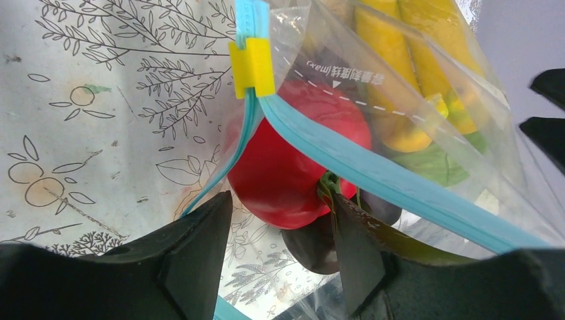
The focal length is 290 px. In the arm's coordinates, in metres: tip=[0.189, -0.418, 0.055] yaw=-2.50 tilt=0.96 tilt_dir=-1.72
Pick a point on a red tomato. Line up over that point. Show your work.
Red tomato: pixel (273, 177)
Going straight down, the gripper lands at: (279, 199)
Offset right in the image: about -0.005 m
Offset up in the image: about 0.014 m
Image right, in the arm's axes = (cos(yaw), sin(yaw)) = (cos(-2.50), sin(-2.50)) = (-0.801, -0.598)
Image up, in the arm's axes = (-sin(yaw), cos(yaw)) = (0.598, -0.801)
Move = offset right * image right + offset up * image up = -0.005 * (-0.801, -0.598) + 0.014 * (0.598, -0.801) = (0.012, -0.008) m
Target = tip + move = (0.189, -0.418) + (0.012, -0.008) = (0.201, -0.426) m
Length of the move = sqrt(0.012^2 + (-0.008)^2) = 0.014 m
Lined up to begin with (within 0.02 m)? 0.014 < 0.02, so yes
